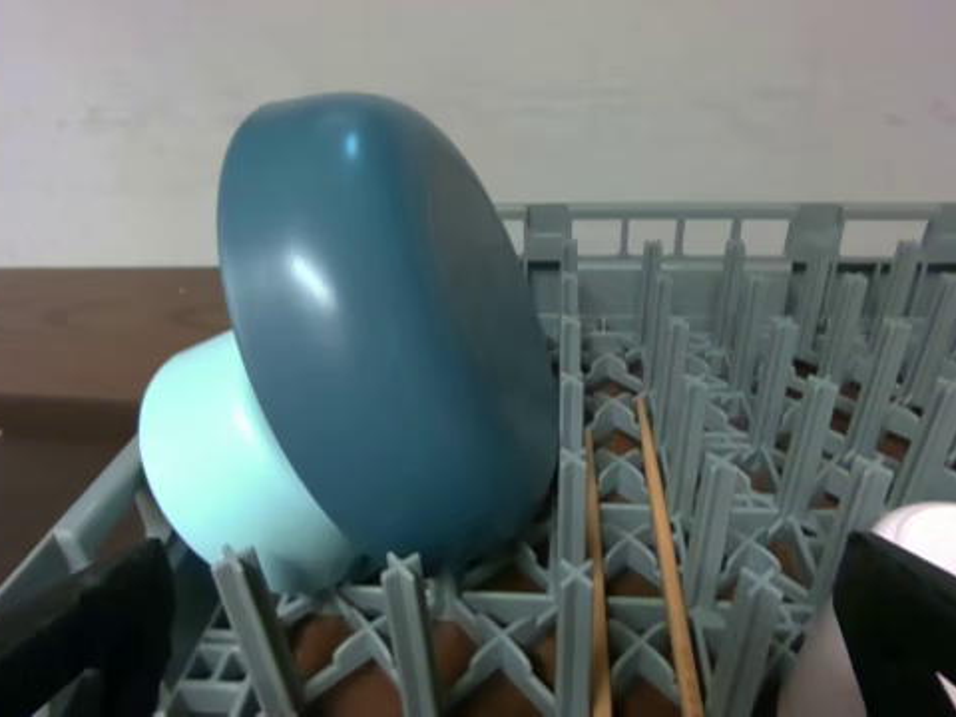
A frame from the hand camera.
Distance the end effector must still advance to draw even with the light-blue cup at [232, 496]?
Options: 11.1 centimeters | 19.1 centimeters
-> 11.1 centimeters
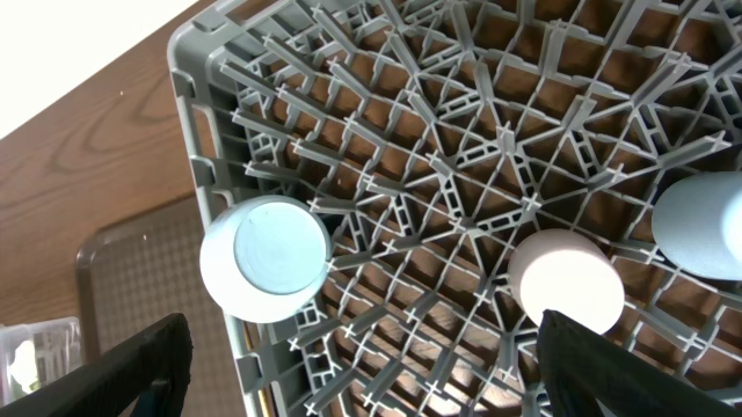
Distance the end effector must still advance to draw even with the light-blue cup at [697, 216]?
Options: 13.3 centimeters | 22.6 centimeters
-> 13.3 centimeters
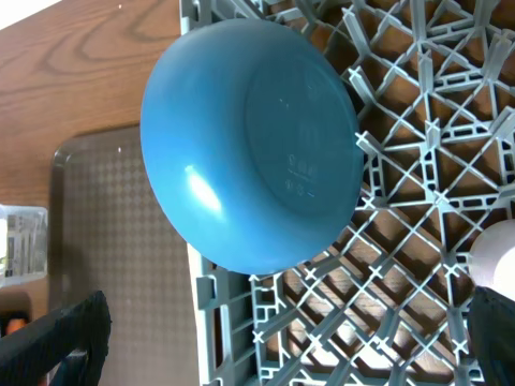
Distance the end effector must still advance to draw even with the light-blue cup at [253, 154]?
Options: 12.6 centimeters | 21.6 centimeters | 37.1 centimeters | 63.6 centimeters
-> 12.6 centimeters
